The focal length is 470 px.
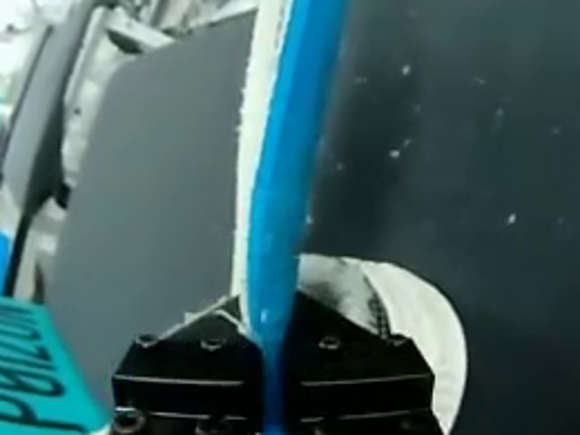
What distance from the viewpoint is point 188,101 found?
1.309 feet

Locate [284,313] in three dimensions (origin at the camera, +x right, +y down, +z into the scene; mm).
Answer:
(-1, 19, 91)

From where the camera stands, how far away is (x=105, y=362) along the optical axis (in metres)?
0.402

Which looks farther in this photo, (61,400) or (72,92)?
(72,92)

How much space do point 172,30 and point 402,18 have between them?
100.86 inches

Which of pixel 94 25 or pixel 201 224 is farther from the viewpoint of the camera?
pixel 94 25

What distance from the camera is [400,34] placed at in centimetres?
22.1

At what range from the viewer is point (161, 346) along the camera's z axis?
0.089 metres

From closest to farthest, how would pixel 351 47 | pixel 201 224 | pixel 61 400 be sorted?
pixel 351 47
pixel 201 224
pixel 61 400

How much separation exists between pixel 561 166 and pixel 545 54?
0.047 m

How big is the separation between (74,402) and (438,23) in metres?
0.417

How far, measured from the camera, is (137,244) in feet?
1.328

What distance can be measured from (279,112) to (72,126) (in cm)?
125.5

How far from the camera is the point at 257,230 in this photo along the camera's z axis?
0.268 ft

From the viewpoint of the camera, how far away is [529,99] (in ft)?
0.529

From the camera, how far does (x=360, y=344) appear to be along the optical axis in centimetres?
9.3

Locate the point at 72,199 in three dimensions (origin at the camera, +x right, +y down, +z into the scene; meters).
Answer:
(-0.311, -0.017, 0.628)

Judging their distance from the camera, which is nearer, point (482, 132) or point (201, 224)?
point (482, 132)

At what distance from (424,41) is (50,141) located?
1152mm

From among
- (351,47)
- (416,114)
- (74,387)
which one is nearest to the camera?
(416,114)

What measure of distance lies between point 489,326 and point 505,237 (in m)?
0.033

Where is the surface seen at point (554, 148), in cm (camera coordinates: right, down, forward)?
(9.6, -2.1, 15.1)

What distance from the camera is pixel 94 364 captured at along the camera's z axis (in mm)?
421
